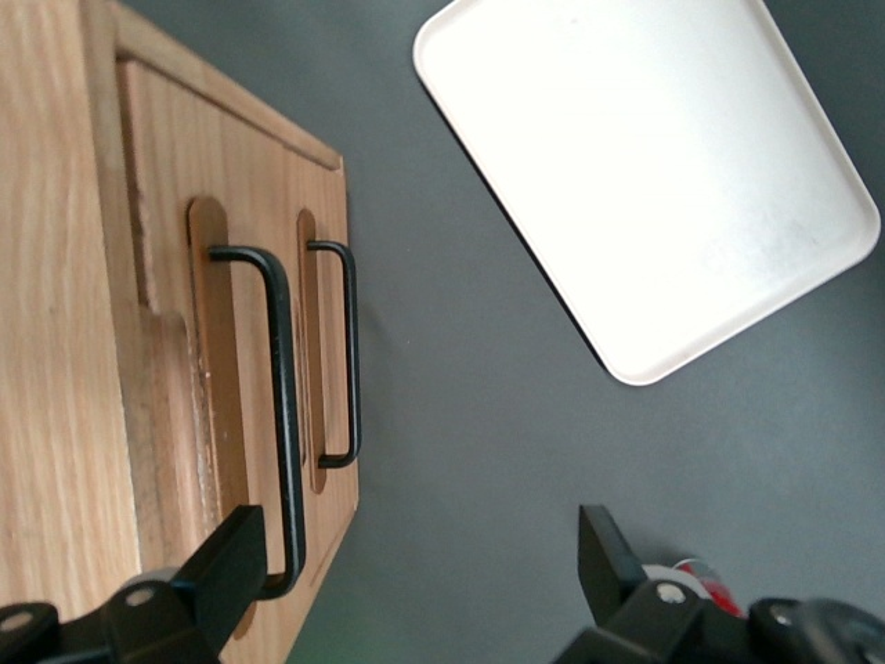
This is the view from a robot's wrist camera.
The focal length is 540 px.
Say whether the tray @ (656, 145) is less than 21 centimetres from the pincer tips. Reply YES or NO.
NO

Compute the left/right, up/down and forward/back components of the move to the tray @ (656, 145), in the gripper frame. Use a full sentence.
The hand-frame displacement from the fingertips to the tray @ (656, 145) is 19.3 centimetres to the right, 17.8 centimetres up and 34.6 centimetres forward.

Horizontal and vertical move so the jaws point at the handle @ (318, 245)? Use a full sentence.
You point straight at the handle @ (318, 245) after moving 8.4 centimetres to the left and 8.6 centimetres up.

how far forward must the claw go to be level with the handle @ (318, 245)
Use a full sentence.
The gripper's remaining advance to be level with the handle @ (318, 245) is 23.7 centimetres.

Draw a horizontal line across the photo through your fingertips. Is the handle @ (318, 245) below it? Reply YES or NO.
NO.

